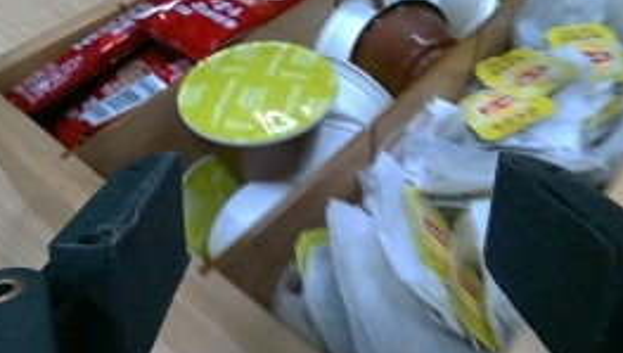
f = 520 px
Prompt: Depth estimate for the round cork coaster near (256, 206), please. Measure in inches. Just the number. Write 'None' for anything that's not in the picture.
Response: None

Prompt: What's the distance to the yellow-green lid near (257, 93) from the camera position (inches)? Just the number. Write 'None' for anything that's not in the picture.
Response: 6.5

